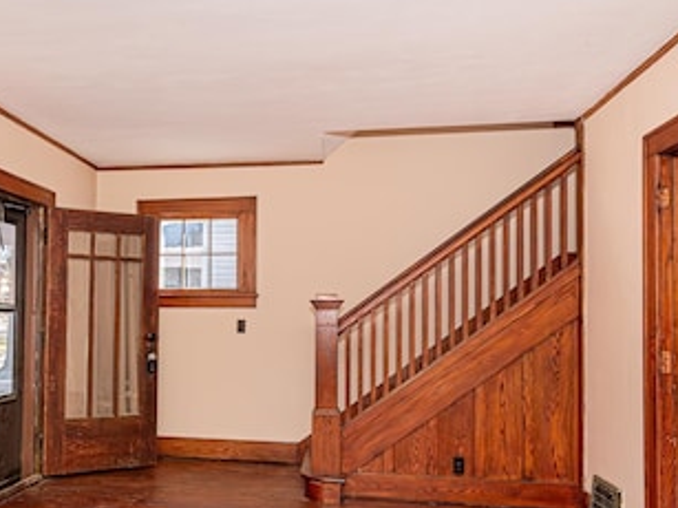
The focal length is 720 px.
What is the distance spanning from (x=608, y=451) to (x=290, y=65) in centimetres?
289

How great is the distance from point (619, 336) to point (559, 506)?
1.34 metres

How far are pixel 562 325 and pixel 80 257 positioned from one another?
11.4 ft

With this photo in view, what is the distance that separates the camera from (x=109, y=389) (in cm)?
545

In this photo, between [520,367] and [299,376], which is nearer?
[520,367]

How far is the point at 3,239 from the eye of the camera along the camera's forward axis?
484 cm

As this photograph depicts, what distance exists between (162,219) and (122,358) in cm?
142

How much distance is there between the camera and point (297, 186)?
6.25 metres

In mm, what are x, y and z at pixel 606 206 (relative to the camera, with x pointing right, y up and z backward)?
(1535, 263, -4661)

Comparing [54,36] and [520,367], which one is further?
[520,367]

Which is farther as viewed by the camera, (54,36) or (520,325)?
(520,325)

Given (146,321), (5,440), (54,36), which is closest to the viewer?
(54,36)

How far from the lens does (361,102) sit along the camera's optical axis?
15.6 feet

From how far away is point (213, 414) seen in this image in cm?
615

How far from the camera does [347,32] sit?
3.55m

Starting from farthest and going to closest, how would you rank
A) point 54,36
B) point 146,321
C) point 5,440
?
point 146,321, point 5,440, point 54,36

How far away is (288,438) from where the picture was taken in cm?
609

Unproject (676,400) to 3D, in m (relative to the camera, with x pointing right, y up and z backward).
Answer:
(1.60, -0.73, -3.81)

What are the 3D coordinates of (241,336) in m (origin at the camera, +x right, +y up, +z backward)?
(-0.86, -0.73, -6.21)

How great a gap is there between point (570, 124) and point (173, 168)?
10.5 feet

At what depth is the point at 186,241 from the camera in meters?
6.35

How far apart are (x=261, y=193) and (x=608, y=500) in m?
3.50

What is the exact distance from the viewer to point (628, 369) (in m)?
4.22
